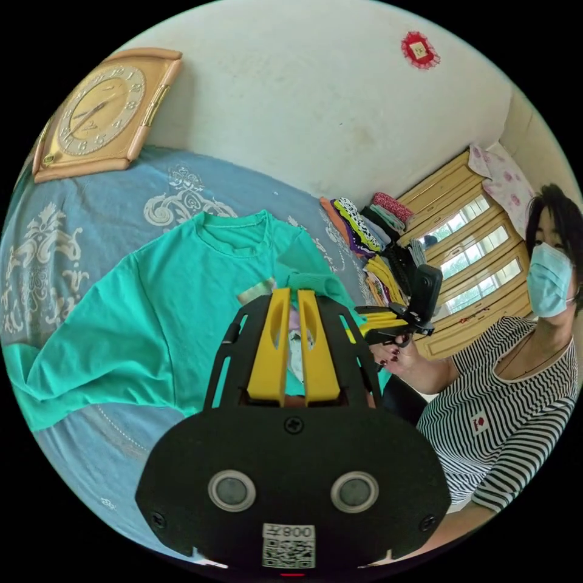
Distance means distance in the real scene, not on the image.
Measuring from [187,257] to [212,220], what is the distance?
0.19 m

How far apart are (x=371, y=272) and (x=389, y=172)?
1382 mm

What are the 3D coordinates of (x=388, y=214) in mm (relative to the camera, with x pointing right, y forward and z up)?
(1135, 1736, 988)

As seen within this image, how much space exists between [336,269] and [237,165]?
885 millimetres

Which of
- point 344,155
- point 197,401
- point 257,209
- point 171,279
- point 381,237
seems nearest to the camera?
point 197,401

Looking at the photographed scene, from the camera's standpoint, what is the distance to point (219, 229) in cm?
53.6

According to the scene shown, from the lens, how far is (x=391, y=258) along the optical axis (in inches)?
69.12

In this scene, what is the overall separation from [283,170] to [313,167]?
26.6 centimetres

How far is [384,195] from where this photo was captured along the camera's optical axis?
69.07 inches

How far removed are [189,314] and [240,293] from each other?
16.5cm

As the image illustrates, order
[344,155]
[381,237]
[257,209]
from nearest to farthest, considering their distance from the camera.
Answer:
1. [257,209]
2. [344,155]
3. [381,237]

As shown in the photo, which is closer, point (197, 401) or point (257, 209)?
point (197, 401)

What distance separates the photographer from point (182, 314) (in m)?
0.35

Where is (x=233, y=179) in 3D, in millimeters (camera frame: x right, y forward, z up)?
(-311, 723, 601)

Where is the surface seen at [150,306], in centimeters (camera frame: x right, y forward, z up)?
(-31.3, 29.5, -2.1)

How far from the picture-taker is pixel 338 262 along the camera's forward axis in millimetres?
1100

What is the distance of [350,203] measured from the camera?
4.680ft

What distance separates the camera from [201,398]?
28.9 centimetres

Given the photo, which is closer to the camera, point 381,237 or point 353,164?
point 353,164

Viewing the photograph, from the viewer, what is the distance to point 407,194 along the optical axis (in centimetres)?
208.5

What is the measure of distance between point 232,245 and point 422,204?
2.89 m

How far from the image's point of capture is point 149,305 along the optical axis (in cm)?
29.3

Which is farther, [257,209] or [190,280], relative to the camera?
[257,209]
